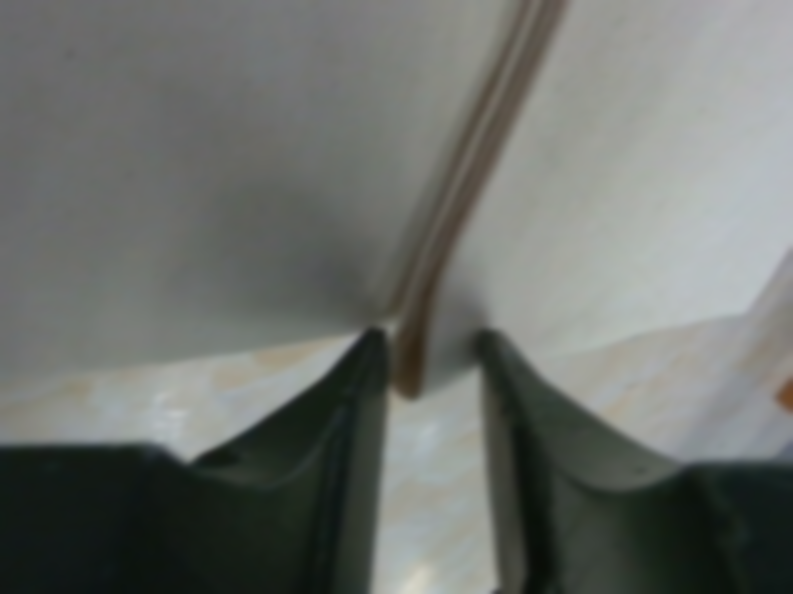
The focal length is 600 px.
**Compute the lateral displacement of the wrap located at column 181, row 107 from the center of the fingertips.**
4.6 centimetres left

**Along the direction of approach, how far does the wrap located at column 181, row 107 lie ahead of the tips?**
1.1 centimetres

